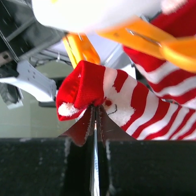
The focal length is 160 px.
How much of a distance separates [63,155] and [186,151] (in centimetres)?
2.9

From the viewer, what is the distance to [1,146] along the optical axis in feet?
0.125

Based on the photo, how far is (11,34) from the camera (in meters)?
0.177

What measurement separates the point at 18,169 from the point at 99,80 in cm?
11.4

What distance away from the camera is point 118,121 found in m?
0.166

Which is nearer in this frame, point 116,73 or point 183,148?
point 183,148

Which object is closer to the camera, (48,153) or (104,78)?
(48,153)

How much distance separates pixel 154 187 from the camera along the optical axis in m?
0.034

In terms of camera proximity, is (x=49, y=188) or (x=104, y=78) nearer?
(x=49, y=188)

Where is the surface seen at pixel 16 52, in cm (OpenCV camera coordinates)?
(-9.5, -5.3, 18.3)

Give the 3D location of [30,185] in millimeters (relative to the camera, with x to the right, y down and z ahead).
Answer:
(-15, 19, 34)

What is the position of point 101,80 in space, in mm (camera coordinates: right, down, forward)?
(3, -15, 144)

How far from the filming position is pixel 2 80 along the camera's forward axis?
289 mm

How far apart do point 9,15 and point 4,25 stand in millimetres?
13

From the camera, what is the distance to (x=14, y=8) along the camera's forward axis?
168 mm

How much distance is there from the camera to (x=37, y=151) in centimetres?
3.7

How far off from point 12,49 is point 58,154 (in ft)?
0.605

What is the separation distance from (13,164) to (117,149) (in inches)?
0.95

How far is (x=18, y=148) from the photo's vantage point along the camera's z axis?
0.038 m

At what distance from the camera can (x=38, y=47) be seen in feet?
0.566
